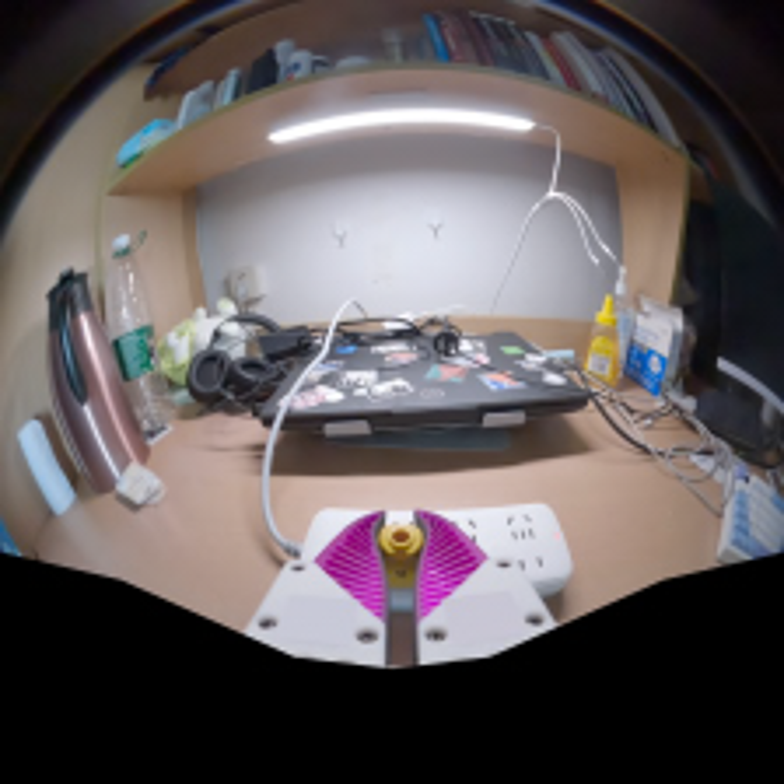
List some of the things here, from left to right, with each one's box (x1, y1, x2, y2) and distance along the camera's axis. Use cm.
1. black headphones: [186, 315, 284, 406]; 42.9 cm
2. black laptop: [262, 332, 588, 438]; 33.1 cm
3. yellow bottle: [584, 294, 620, 385]; 39.1 cm
4. clear plastic bottle: [616, 266, 637, 374]; 40.9 cm

